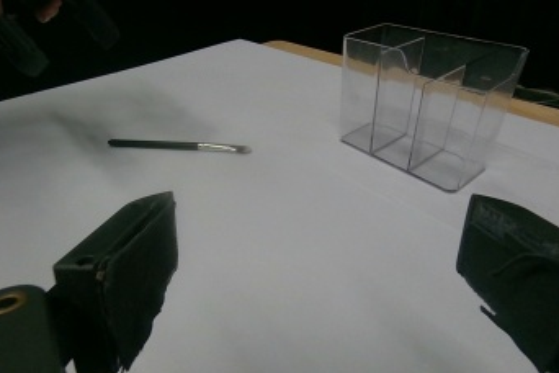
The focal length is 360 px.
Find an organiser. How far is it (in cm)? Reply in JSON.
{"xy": [430, 80], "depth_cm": 25.6}
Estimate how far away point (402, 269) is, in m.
0.230
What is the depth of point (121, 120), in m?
0.426
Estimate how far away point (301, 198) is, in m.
0.292
